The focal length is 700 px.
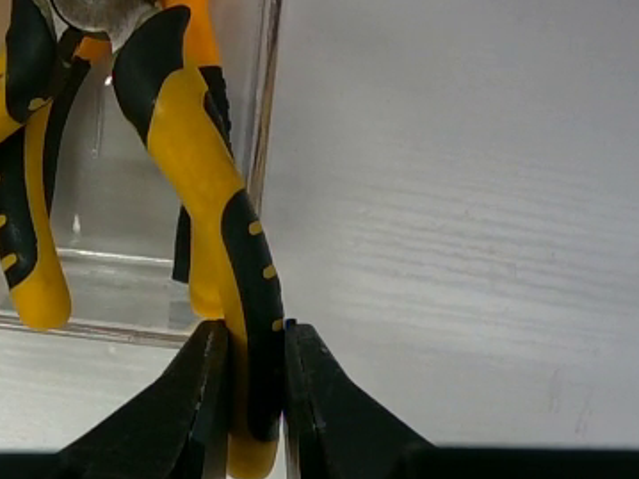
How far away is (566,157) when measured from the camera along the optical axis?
21.8 centimetres

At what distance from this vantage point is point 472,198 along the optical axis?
0.218 metres

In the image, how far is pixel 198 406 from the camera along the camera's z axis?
9.5cm

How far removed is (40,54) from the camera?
11.5 cm

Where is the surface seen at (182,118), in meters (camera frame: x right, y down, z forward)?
(-0.025, -0.022, 0.124)

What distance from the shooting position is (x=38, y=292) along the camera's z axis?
14.0cm

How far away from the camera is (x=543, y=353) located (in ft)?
0.728

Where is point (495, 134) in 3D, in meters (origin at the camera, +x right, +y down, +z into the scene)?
(0.053, -0.032, 0.217)

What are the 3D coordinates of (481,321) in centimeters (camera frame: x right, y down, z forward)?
(4.9, 2.5, 22.1)

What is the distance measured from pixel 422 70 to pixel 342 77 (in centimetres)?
2.4

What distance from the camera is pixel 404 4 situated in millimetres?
213

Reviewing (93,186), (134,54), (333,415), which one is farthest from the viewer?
(93,186)

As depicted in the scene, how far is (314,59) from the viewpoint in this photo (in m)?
0.213

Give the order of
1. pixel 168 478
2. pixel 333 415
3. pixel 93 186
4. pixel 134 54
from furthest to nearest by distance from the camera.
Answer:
1. pixel 93 186
2. pixel 134 54
3. pixel 333 415
4. pixel 168 478

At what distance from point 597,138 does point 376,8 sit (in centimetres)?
7.7

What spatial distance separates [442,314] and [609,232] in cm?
5.6

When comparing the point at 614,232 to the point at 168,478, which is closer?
the point at 168,478

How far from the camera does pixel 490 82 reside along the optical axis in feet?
0.707

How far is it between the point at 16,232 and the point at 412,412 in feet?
0.444

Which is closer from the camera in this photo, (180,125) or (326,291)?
(180,125)

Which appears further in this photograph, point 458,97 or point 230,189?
point 458,97

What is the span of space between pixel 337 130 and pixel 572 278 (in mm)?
85
